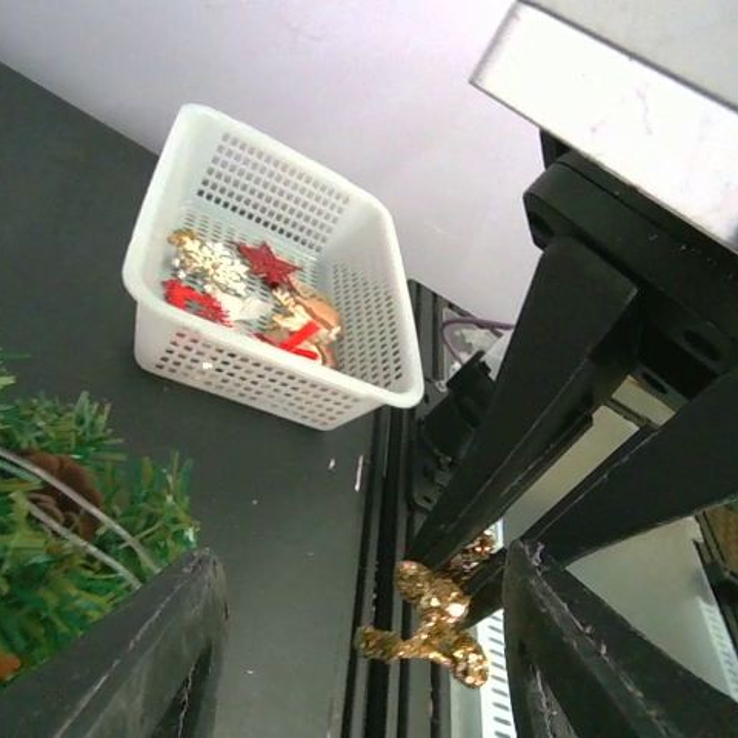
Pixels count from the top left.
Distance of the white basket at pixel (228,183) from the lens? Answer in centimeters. 69.6 cm
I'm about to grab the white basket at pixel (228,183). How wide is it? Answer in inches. 10.5 in
